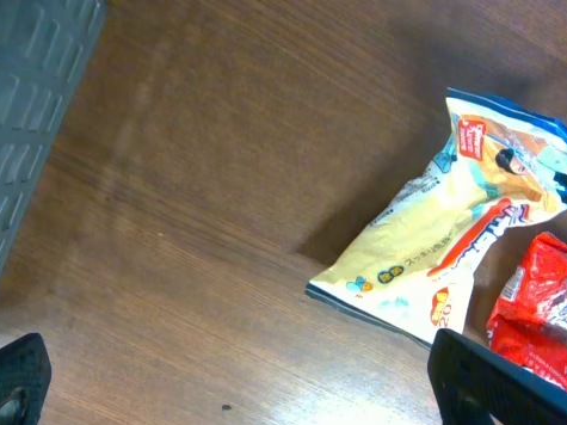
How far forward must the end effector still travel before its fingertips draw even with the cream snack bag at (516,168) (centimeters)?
15.4 centimeters
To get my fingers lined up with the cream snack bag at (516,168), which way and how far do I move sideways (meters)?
0.169 meters right
